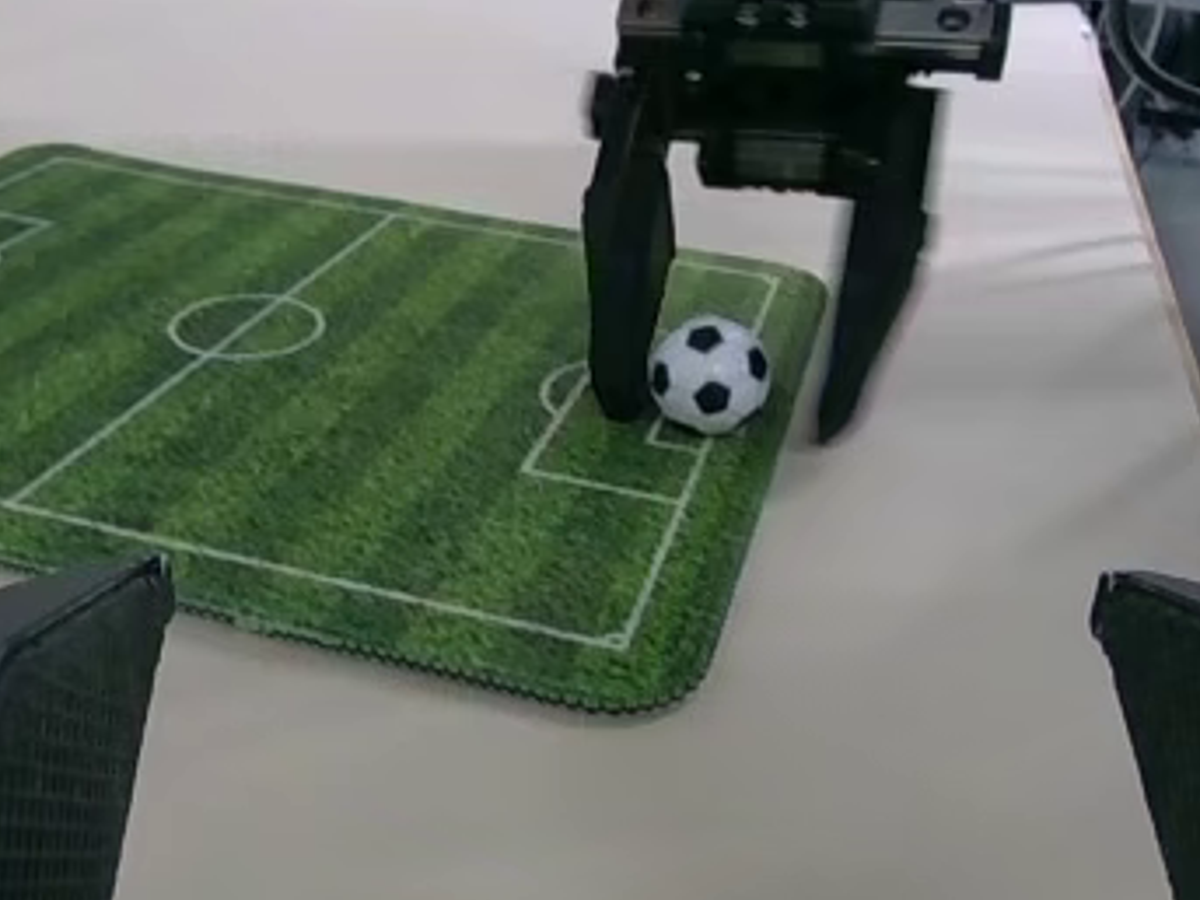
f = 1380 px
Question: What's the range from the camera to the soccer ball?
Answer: ~26.6 centimetres

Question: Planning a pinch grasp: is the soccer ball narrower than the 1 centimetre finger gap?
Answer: nope

